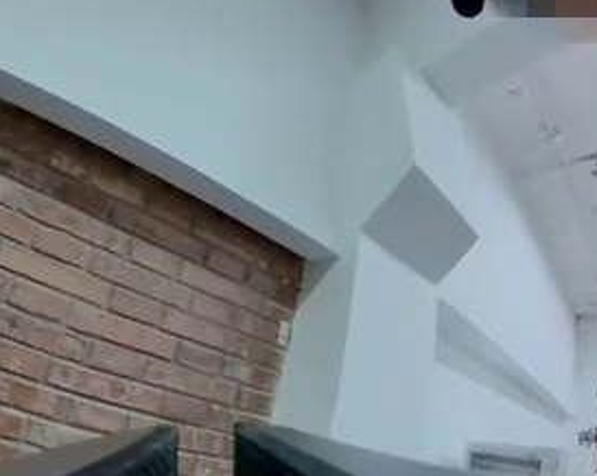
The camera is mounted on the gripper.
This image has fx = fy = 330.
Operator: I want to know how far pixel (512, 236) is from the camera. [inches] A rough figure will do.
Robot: ~84 inches
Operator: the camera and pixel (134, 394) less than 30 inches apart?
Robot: yes
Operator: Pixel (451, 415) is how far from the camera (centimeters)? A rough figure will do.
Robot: ~142 centimeters
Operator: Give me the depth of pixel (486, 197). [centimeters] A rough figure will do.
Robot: ~187 centimeters
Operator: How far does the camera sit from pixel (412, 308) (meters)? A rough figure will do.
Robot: ~0.94 meters
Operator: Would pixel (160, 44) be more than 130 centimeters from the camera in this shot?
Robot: no
